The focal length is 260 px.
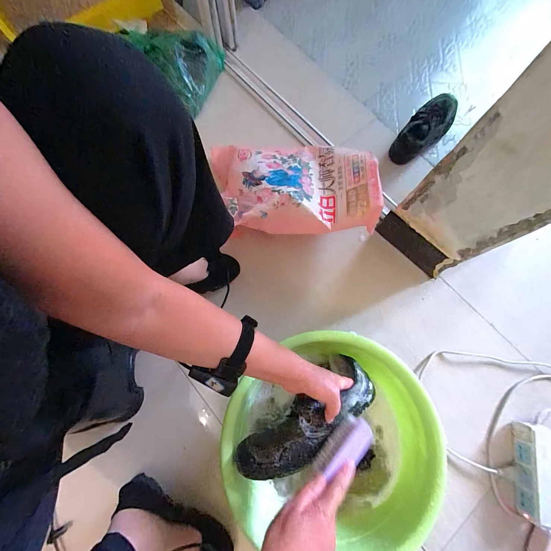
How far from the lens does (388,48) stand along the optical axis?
2.614 ft

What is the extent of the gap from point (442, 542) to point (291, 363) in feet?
1.67

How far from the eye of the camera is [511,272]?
611mm

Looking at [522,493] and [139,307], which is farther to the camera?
[522,493]

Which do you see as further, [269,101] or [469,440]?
[269,101]

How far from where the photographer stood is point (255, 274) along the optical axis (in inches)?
27.59

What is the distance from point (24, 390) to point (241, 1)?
3.747ft

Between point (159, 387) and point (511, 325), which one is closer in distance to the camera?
point (159, 387)

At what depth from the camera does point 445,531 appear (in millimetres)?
510

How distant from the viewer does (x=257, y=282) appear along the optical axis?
0.71 metres

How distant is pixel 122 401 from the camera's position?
20.62 inches

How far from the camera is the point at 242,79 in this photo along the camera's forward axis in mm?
771

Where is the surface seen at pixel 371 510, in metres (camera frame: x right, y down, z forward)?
(0.164, 0.403, 0.451)

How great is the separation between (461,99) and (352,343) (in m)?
0.87

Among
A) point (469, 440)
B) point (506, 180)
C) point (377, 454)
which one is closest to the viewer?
point (506, 180)

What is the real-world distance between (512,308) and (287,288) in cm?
53.9

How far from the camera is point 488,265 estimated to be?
2.065ft

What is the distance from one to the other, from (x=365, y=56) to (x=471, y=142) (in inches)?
25.67

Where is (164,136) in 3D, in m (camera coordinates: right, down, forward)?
(-0.099, -0.124, 0.235)

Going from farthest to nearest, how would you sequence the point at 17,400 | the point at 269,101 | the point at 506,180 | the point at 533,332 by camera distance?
the point at 269,101 > the point at 533,332 > the point at 506,180 > the point at 17,400

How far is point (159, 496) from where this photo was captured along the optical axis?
0.49 m

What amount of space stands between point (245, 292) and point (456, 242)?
1.611 ft

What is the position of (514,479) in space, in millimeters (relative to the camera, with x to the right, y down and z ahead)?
(477, 408, 526)
